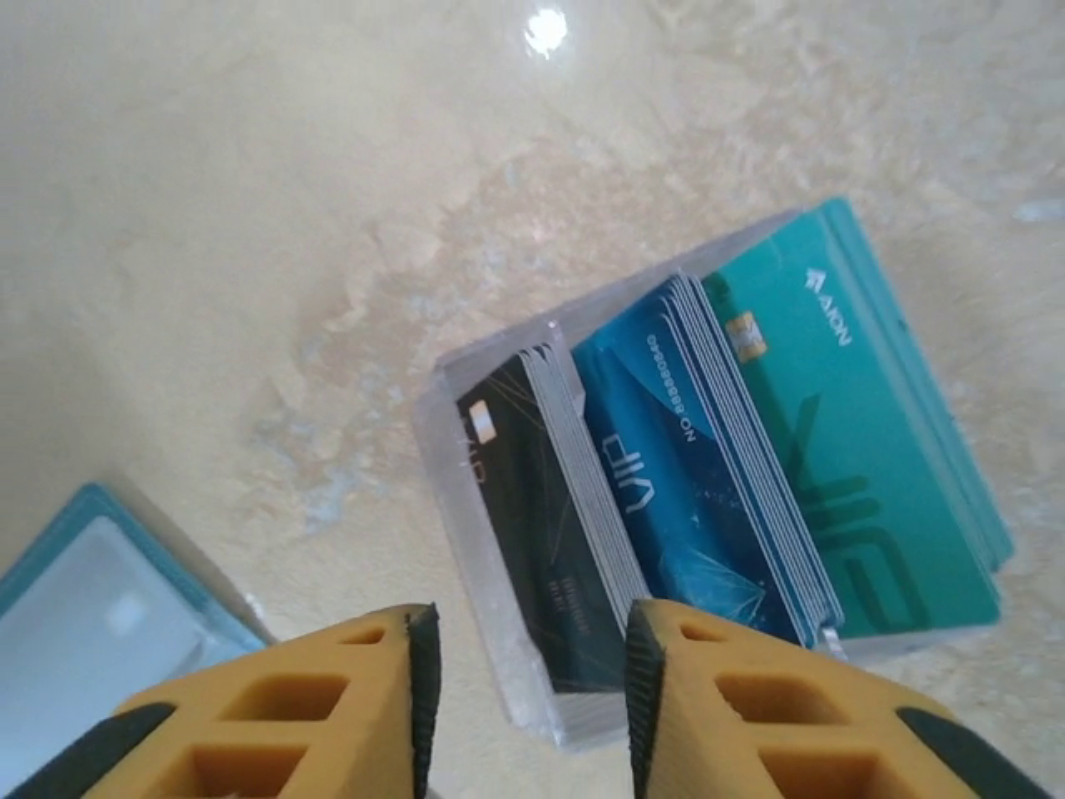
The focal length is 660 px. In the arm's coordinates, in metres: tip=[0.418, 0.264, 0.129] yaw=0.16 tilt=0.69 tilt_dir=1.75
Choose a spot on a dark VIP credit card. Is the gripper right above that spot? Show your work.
Dark VIP credit card: at (563, 600)
Spot straight below the gripper: (539, 595)
Offset right in the image ~ 0.006 m
Offset up in the image ~ -0.001 m
Image right, in the arm's axes = (cos(yaw), sin(yaw)) = (cos(0.16), sin(0.16)) = (0.987, 0.159)
Image up, in the arm's axes = (-sin(yaw), cos(yaw)) = (-0.159, 0.987)
Move = offset right * image right + offset up * image up = 0.006 * (0.987, 0.159) + (-0.001) * (-0.159, 0.987) = (0.006, 0.000) m
Target = tip + move = (0.418, 0.264) + (0.006, 0.000) = (0.424, 0.264) m
Length of the move = sqrt(0.006**2 + 0.000**2) = 0.006 m
Lined up (within 0.02 m)? 0.006 < 0.02, so yes
